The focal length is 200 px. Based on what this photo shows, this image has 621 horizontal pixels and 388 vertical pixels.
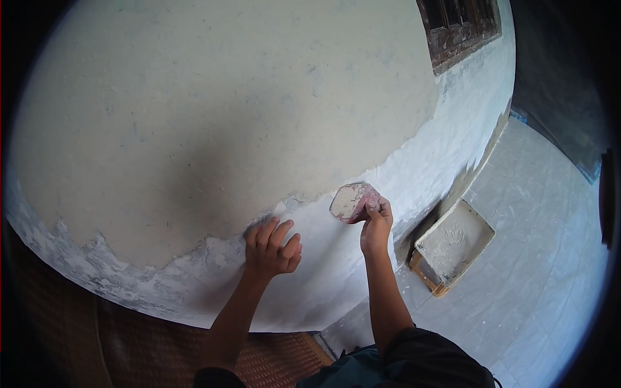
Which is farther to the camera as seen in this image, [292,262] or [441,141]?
[441,141]

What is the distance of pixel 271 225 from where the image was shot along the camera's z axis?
311mm

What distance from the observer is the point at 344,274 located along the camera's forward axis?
0.710 meters

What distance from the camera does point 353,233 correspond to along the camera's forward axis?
548 millimetres

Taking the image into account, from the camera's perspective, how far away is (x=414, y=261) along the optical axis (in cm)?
106.6

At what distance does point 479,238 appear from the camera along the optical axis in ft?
2.215

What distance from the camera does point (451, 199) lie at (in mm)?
1026

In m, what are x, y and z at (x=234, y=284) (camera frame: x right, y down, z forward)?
(-0.171, 0.193, 0.397)

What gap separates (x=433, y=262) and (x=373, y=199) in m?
0.609

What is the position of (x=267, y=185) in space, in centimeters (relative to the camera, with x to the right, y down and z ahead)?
(-6.5, -2.1, 30.1)

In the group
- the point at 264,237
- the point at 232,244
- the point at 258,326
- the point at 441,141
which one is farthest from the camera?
the point at 258,326

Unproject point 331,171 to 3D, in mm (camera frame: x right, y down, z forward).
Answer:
(39, -50, 355)

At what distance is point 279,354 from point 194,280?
766 millimetres

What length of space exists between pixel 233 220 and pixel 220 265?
0.388 feet

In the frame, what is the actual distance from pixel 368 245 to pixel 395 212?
11.44 inches

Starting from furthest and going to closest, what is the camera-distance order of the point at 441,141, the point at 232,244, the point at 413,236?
the point at 413,236 → the point at 441,141 → the point at 232,244

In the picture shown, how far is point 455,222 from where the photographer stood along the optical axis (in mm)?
781

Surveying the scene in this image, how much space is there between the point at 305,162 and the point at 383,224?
19.7cm

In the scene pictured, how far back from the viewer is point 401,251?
99.4cm

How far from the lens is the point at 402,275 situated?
3.880 feet

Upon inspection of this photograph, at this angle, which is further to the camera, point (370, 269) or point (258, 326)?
point (258, 326)

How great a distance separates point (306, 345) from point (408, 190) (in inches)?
46.10

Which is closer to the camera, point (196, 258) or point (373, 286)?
point (196, 258)
